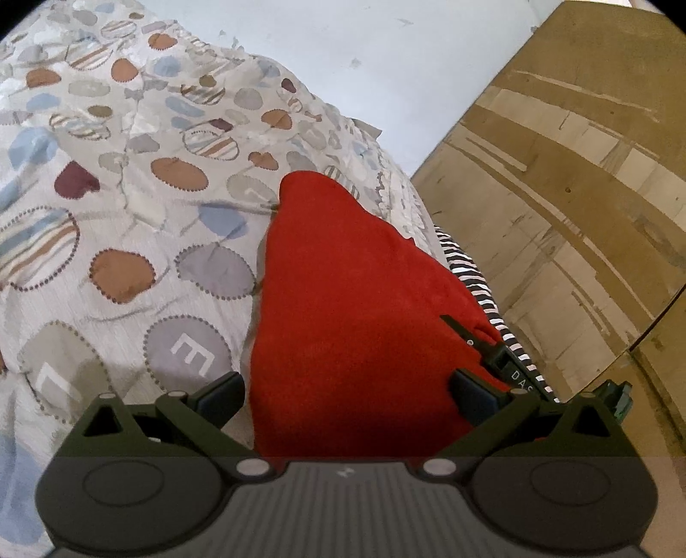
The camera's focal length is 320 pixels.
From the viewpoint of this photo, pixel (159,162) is 0.246 metres away.
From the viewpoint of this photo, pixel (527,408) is 0.077 metres away.
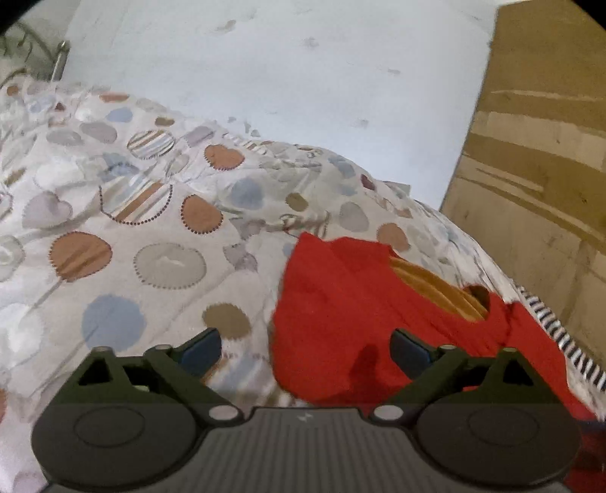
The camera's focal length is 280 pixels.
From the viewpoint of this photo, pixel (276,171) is 0.387 metres away.
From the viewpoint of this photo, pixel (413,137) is 1.221 metres away.
